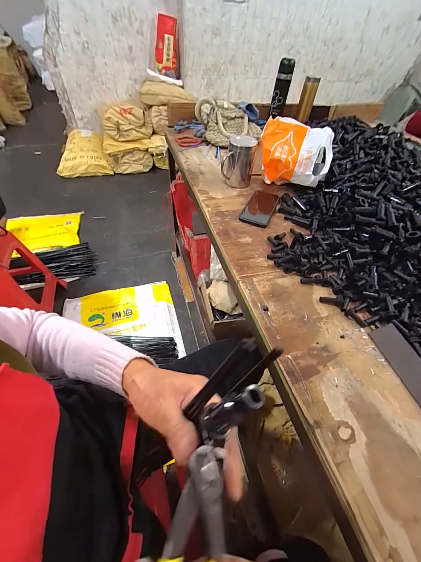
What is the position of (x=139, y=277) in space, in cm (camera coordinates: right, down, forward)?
(-43.5, -2.1, 139.5)

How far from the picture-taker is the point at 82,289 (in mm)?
1321

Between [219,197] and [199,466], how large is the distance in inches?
23.84

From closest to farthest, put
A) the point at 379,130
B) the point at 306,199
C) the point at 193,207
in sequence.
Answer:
the point at 306,199
the point at 379,130
the point at 193,207

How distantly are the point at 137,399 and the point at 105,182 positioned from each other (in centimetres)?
226.4

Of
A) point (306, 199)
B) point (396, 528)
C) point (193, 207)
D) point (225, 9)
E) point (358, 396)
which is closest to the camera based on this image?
point (396, 528)

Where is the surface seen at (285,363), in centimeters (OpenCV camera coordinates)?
(11.6, 12.7, 35.1)

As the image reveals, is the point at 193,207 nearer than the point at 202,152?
No

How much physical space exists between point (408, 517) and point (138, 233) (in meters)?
1.613

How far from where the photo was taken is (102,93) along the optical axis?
6.679 feet

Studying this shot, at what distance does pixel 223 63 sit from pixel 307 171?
2.152 m

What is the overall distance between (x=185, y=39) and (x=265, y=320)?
2.592 meters

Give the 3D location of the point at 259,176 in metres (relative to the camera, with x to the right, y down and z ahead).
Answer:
(0.156, -0.334, 0.725)

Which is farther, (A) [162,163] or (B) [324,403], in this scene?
(A) [162,163]

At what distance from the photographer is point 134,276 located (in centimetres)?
139.3

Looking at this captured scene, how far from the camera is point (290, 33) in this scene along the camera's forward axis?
1.867m

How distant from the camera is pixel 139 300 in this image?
1255 mm

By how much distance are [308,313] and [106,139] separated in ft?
7.156

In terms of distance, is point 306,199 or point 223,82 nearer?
point 306,199

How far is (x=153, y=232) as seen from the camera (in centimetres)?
161.8

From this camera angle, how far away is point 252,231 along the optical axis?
557mm

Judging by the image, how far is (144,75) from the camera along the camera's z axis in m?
1.888

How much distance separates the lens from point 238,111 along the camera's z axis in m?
0.896
